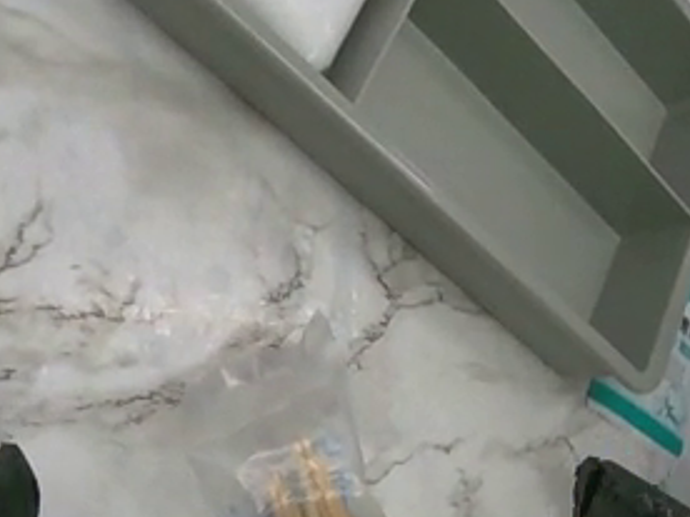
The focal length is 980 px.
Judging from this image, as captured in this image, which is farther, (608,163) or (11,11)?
(608,163)

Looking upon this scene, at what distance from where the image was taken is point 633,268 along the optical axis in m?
0.366

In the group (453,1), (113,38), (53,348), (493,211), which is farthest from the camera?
(493,211)

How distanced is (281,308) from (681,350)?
0.189m

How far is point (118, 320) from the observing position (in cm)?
25.6

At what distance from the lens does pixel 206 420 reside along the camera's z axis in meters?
0.266

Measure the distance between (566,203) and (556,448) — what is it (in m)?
0.090

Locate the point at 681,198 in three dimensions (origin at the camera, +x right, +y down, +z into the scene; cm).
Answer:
(12.6, -2.2, 37.1)

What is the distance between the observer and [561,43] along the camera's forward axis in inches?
14.82

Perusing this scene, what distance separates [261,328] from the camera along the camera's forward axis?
11.09 inches

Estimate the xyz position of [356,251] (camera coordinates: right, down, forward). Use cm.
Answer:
(0.3, -0.2, 30.6)

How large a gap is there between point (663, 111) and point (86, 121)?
0.818ft

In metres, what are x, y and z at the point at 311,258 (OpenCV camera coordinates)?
(-0.010, 0.000, 0.296)

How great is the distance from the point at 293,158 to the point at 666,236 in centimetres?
15.1

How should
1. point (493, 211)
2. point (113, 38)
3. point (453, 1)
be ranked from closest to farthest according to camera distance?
point (113, 38), point (453, 1), point (493, 211)

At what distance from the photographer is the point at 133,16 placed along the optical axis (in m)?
0.273

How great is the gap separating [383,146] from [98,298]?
8.7 centimetres

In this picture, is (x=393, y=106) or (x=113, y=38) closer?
(x=113, y=38)

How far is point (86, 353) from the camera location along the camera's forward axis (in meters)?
0.249

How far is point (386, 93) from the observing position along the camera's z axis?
0.322 m

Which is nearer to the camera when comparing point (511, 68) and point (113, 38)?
point (113, 38)

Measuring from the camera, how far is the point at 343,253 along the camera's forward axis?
0.303 metres

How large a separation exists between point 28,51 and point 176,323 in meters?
0.079
